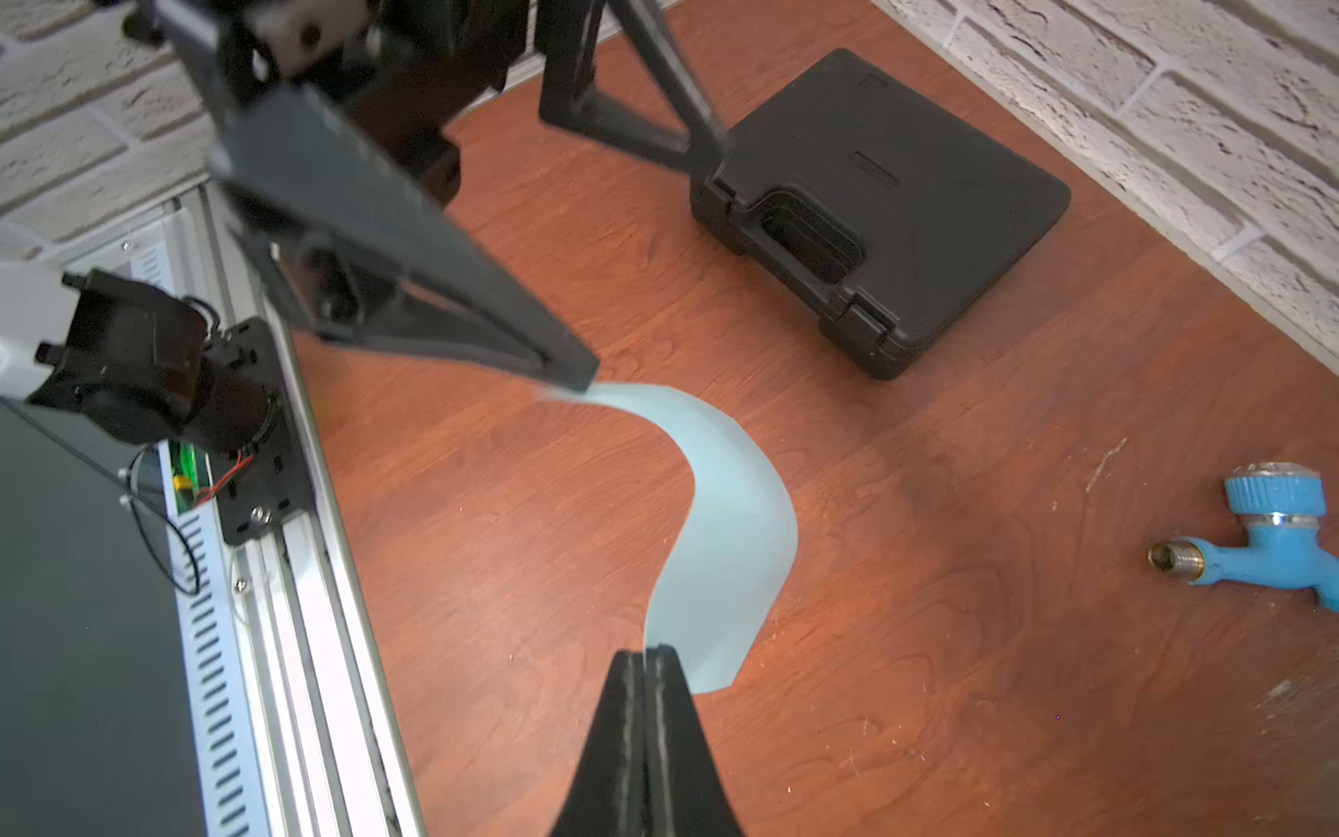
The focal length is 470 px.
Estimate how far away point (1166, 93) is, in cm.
37.9
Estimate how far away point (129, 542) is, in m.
0.395
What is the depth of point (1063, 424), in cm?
35.5
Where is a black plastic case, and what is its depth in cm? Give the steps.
Position in the image: (876, 201)
Opposite edges: (768, 100), (981, 292)
Size in the image = √((981 - 768)² + (292 - 100)²) = 287 px
True size ≈ 22.3 cm
Depth = focal length × true size / size in the image = 470 × 22.3 / 287 = 36.5 cm
